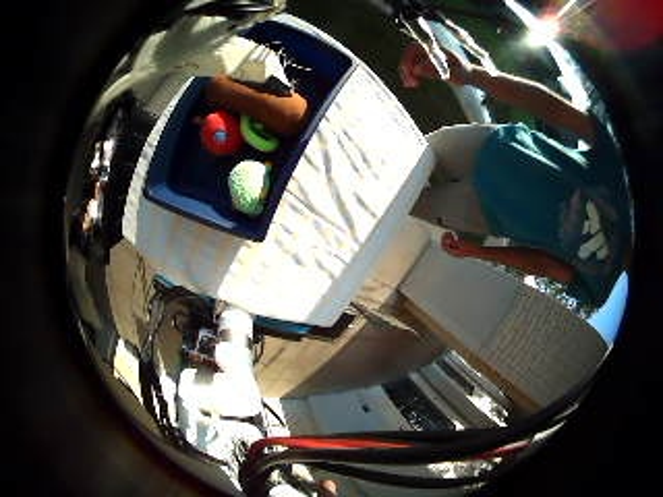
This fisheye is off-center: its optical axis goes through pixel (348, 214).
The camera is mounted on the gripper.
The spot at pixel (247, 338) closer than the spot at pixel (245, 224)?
No
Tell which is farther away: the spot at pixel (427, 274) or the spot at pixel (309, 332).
The spot at pixel (427, 274), by depth.
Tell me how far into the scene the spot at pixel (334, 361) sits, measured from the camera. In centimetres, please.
Close to 175.8 cm.
